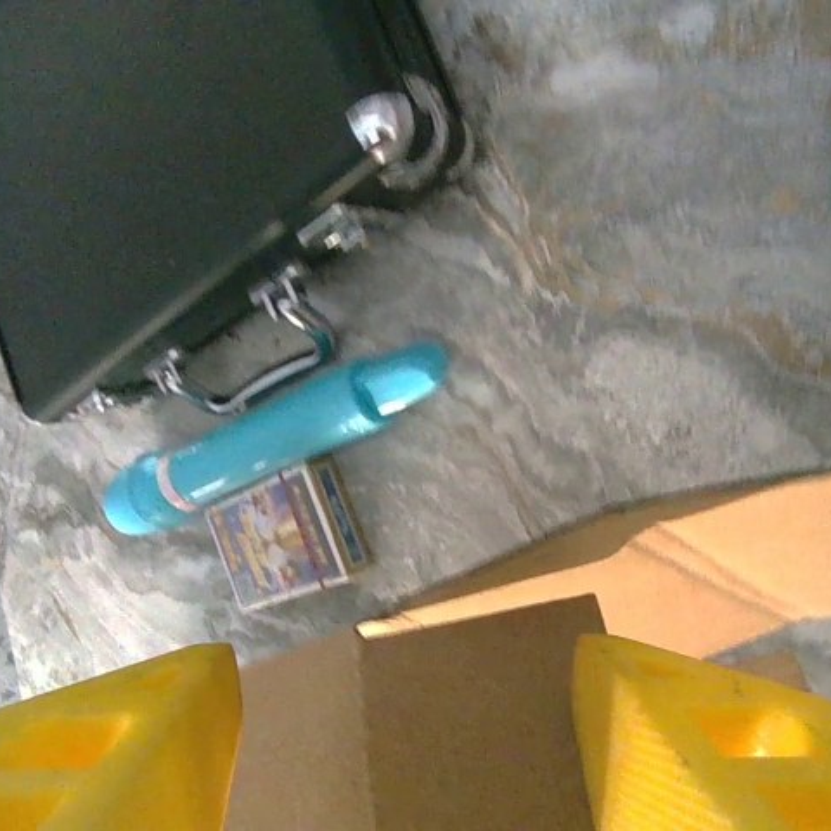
How far ahead of the fingertips is the box at pixel (286, 535), measured along the gripper's pointing direction?
Options: 21.0 centimetres | 40.3 centimetres
Answer: 21.0 centimetres
Is the target, the box at pixel (286, 535), left or right of where the fingers are?
Options: left | right
Answer: left
the move, not forward, that aims the claw at the black case at pixel (148, 156)?
Options: 10.6 centimetres to the right and 5.0 centimetres up | 10.6 centimetres to the left and 5.0 centimetres up | 10.6 centimetres to the left and 5.0 centimetres down | 10.6 centimetres to the right and 5.0 centimetres down
Answer: 10.6 centimetres to the left and 5.0 centimetres up
Say the move that gets the fingers lined up with the cardboard at pixel (425, 727). (Unit: centimeters)
Answer: 0.2 centimetres to the right and 0.4 centimetres down
i need the depth for the black case at pixel (148, 156)
Options: 4.7 centimetres | 8.6 centimetres | 15.6 centimetres | 28.2 centimetres
Answer: 28.2 centimetres
